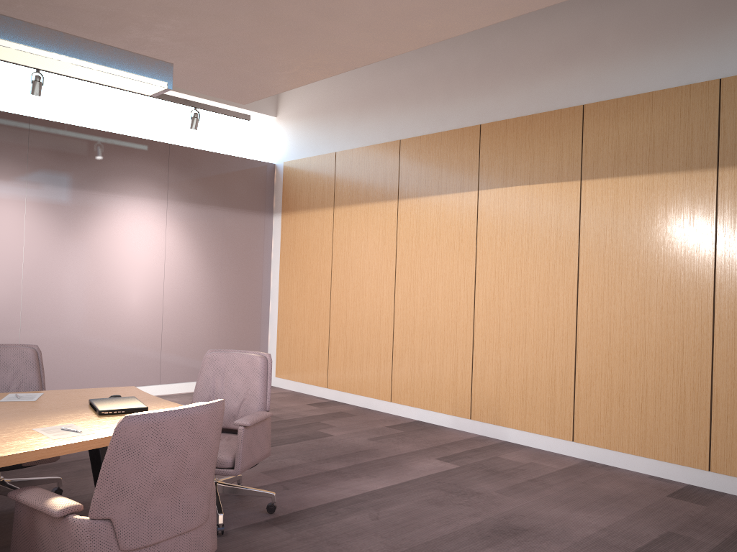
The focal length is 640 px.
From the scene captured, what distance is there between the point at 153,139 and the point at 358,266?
9.93 ft

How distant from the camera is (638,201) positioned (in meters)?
5.14

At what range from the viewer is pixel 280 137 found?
28.6ft

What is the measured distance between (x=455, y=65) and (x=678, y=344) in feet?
11.5

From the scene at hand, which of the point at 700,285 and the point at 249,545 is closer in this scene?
the point at 249,545

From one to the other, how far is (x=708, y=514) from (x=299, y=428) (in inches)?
139

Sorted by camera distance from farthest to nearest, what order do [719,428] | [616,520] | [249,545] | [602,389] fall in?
[602,389] > [719,428] > [616,520] > [249,545]

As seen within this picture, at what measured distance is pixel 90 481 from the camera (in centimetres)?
435

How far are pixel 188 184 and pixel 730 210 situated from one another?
588 centimetres

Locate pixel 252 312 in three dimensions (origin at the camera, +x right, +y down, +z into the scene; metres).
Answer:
(-1.56, 0.49, 8.56)

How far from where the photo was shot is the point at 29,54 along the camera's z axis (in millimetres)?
2880

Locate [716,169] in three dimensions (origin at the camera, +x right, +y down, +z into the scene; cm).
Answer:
(258, -79, 473)

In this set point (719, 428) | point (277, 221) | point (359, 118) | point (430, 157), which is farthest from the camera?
point (277, 221)

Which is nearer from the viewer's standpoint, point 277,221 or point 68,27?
point 68,27

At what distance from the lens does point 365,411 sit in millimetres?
7130

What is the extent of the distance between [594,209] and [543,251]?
1.93 ft

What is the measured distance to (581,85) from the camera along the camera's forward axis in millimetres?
5548

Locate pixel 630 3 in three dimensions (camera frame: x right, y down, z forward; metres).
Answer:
(2.16, -2.25, 5.26)

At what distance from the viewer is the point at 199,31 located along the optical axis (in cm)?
435

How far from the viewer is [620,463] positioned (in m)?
5.18

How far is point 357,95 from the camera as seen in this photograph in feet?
25.0

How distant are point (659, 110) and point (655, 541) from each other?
3228 millimetres

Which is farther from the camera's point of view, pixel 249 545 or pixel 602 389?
pixel 602 389
